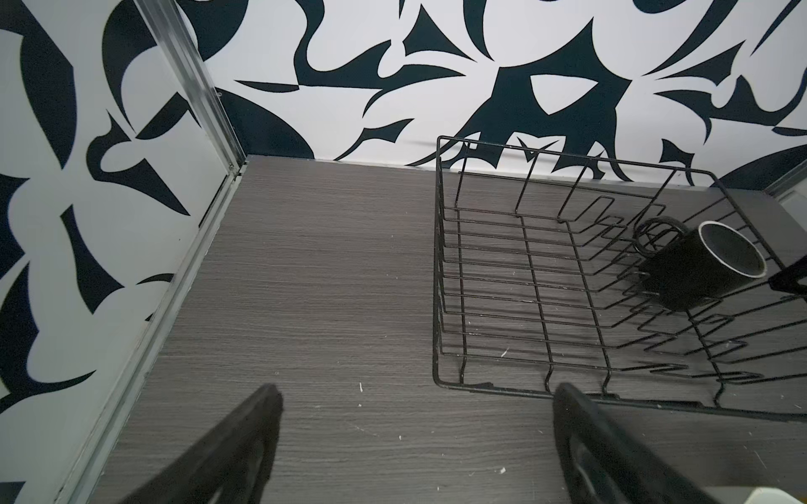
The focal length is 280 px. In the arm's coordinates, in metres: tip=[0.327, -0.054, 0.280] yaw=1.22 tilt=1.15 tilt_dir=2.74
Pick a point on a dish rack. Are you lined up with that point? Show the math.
Dish rack: at (547, 313)
Spot straight below the gripper: (389, 456)
Error right in the image ≈ 0.221 m
Error up in the image ≈ 0.158 m
Image right, in the arm's axes = (cos(yaw), sin(yaw)) = (cos(1.22), sin(1.22)) = (0.344, 0.939)
Image up, in the arm's axes = (-sin(yaw), cos(yaw)) = (-0.939, 0.344)
Move = error right × image right + error up × image up = 0.221 × (0.344, 0.939) + 0.158 × (-0.939, 0.344) = (-0.072, 0.262) m
Target = tip + move = (0.327, -0.054) + (-0.072, 0.262) = (0.255, 0.208) m
Length of the move = √((-0.072)² + 0.262²) = 0.272 m
Lined up (within 0.02 m)? 0.272 ≥ 0.02, so no
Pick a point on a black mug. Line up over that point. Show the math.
Black mug: at (710, 261)
Spot straight below the gripper: (389, 456)
Error right in the image ≈ 0.379 m
Error up in the image ≈ 0.174 m
Image right, in the arm's axes = (cos(yaw), sin(yaw)) = (cos(1.22), sin(1.22)) = (0.344, 0.939)
Image up, in the arm's axes = (-sin(yaw), cos(yaw)) = (-0.939, 0.344)
Move = error right × image right + error up × image up = 0.379 × (0.344, 0.939) + 0.174 × (-0.939, 0.344) = (-0.033, 0.416) m
Target = tip + move = (0.327, -0.054) + (-0.033, 0.416) = (0.294, 0.362) m
Length of the move = √((-0.033)² + 0.416²) = 0.417 m
Lined up to begin with (within 0.02 m)? 0.417 ≥ 0.02, so no
